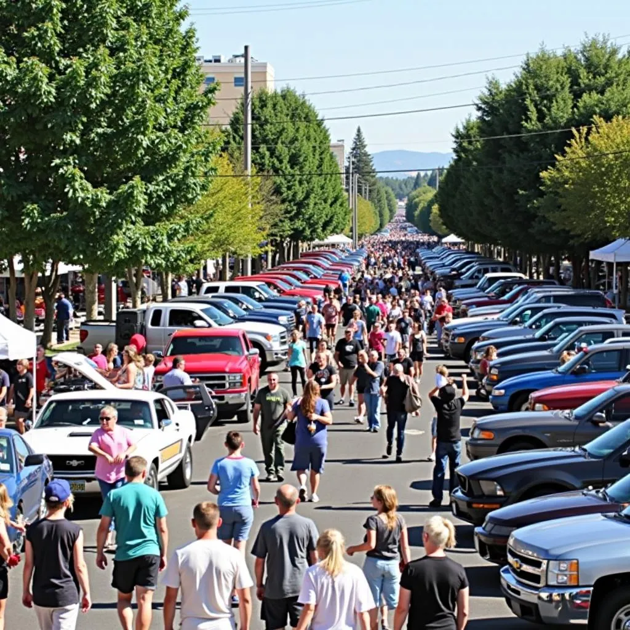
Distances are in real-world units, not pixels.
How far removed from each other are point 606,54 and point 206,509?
53917mm

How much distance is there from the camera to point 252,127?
71.5 m

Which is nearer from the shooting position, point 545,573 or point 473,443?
point 545,573

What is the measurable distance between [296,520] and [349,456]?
1062 cm

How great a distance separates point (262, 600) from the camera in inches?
360

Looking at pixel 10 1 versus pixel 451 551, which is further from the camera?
pixel 10 1

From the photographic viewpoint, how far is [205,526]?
26.7 ft

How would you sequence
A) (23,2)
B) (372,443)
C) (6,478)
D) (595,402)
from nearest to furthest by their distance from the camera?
1. (6,478)
2. (595,402)
3. (372,443)
4. (23,2)

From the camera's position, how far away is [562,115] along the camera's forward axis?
5703cm

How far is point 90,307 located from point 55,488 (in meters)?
27.9

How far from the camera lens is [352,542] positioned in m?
13.5

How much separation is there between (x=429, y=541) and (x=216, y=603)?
143 cm

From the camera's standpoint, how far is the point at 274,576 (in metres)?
8.90

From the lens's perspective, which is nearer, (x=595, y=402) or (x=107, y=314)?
(x=595, y=402)

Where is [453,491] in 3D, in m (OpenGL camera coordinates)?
(1.50, -1.91, -13.55)

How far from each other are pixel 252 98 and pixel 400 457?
57046 millimetres

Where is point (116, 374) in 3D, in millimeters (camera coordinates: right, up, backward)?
(-3352, -1003, -21203)

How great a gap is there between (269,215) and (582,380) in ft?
151

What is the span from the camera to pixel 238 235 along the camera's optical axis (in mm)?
48969

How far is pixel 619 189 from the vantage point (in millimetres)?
42656

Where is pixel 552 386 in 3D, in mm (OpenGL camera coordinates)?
(4009, -1201, -21219)

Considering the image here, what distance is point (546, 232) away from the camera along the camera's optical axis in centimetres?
5731

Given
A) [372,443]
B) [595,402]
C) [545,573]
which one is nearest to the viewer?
[545,573]
